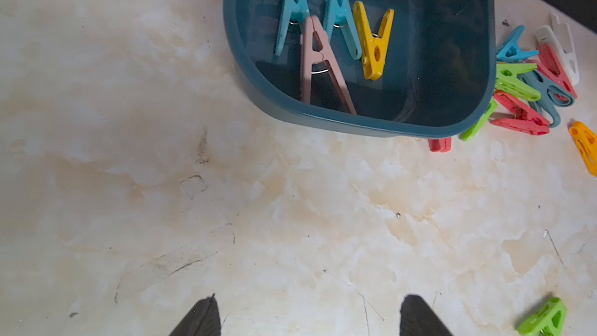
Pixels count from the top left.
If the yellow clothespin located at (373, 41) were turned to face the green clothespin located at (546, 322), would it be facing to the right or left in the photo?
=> right
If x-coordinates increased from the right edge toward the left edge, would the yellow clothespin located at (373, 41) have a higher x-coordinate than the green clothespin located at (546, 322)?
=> yes
